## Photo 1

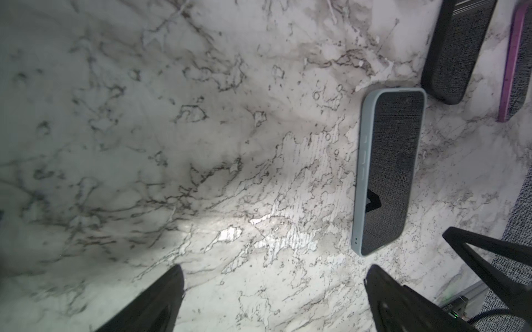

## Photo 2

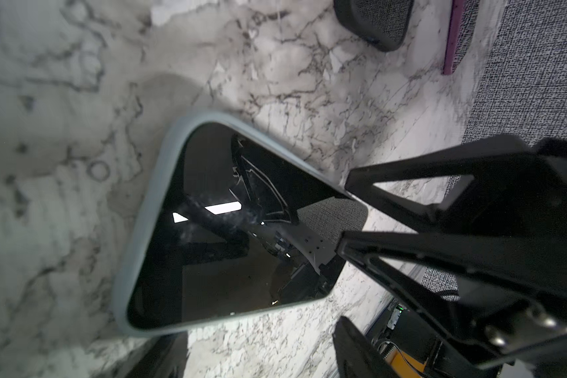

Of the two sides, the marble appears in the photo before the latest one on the left.
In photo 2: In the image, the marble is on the left.
